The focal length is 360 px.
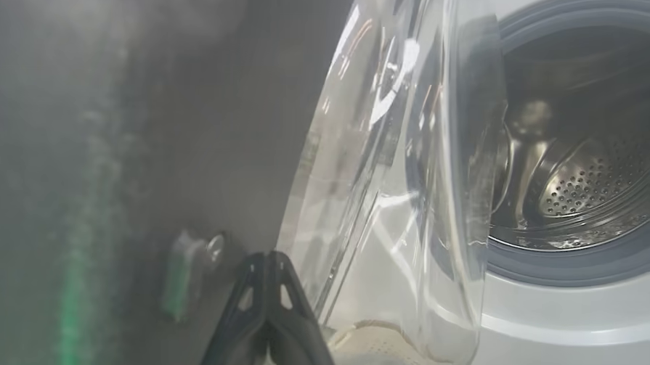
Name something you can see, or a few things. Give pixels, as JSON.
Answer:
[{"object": "glass bowl", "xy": [407, 200]}]

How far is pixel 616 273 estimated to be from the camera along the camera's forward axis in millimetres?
443

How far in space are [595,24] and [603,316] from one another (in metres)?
0.333

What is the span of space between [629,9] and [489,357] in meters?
0.437

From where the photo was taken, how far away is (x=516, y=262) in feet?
1.581

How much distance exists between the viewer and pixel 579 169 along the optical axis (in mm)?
682

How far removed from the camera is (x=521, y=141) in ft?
2.313

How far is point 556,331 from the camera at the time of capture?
0.484 m

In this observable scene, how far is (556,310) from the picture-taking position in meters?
0.481

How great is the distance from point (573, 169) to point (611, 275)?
0.965 feet

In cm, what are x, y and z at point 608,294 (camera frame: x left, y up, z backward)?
(-33.4, -13.3, -45.4)

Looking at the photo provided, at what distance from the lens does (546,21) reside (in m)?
0.388

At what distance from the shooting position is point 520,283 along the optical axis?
490 millimetres

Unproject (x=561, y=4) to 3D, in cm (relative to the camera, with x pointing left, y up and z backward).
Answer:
(-22.9, 17.4, -38.1)
